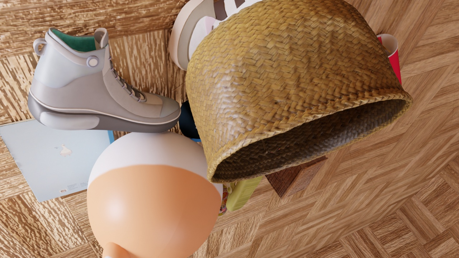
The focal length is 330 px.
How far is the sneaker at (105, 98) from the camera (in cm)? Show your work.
Edges: (27, 103), (178, 104)
Actual size parallel to the image plane ≈ 24.7 cm
Size in pixels = √((178 - 27)² + (104 - 103)²) = 151 px
Depth = focal length × actual size / size in pixels = 330 × 24.7 / 151 = 54.0 cm
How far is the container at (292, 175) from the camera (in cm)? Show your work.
Edges: (266, 179), (327, 158)
Actual size parallel to the image plane ≈ 20.7 cm
Size in pixels = √((327 - 266)² + (179 - 158)²) = 65 px
Depth = focal length × actual size / size in pixels = 330 × 20.7 / 65 = 105.1 cm
